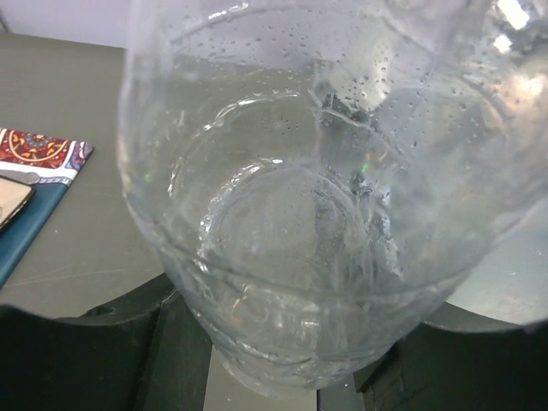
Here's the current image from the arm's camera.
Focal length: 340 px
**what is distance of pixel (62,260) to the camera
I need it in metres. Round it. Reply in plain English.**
The estimated depth of pixel (62,260) from the camera is 0.45 m.

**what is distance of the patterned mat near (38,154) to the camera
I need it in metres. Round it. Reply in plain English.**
The estimated depth of the patterned mat near (38,154) from the camera is 0.54 m.

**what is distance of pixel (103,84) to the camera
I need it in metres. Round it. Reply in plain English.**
The estimated depth of pixel (103,84) from the camera is 0.67 m.

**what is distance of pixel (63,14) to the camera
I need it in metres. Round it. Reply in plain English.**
The estimated depth of pixel (63,14) from the camera is 0.73 m.

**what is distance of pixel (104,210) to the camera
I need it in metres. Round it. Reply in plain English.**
The estimated depth of pixel (104,210) from the camera is 0.50 m.

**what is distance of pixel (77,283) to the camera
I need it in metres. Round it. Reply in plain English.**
The estimated depth of pixel (77,283) from the camera is 0.43 m.

